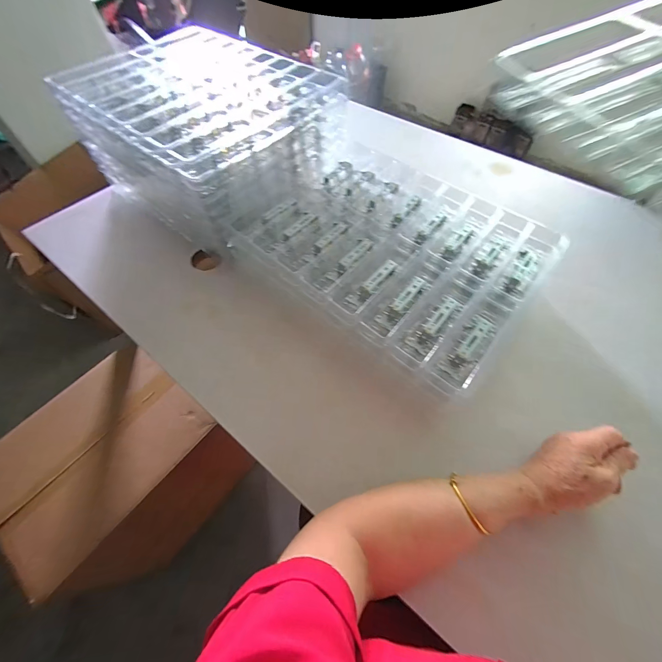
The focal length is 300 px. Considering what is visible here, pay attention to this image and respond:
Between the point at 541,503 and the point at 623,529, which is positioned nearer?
the point at 541,503

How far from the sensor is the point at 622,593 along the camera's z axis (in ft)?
1.125

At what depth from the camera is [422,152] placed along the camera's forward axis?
2.532 feet

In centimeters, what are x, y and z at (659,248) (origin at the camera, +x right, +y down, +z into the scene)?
(58.1, -14.6, 53.4)

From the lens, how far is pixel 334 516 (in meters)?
0.306

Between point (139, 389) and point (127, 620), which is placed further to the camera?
point (127, 620)

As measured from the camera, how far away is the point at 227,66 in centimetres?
58.9

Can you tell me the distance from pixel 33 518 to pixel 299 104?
3.074 ft

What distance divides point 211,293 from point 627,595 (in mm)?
683

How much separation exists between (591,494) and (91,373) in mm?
997

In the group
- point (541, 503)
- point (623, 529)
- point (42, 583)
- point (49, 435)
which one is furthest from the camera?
point (49, 435)

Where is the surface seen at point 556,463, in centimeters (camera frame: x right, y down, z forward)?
(25.2, 14.9, 33.7)

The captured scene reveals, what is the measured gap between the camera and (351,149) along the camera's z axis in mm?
627

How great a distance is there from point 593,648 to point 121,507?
772mm

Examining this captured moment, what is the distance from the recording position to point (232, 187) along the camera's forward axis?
475 mm

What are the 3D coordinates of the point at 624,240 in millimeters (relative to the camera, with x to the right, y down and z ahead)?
(559, -172, 574)

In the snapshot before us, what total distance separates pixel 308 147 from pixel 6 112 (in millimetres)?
1626

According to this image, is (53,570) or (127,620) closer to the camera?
(53,570)

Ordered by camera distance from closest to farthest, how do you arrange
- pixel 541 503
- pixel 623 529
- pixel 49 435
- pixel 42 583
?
pixel 541 503 < pixel 623 529 < pixel 42 583 < pixel 49 435

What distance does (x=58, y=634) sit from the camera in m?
0.941

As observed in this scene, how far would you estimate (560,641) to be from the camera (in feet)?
1.070

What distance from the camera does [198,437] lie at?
69.5 centimetres

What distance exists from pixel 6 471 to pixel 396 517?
2.824 feet
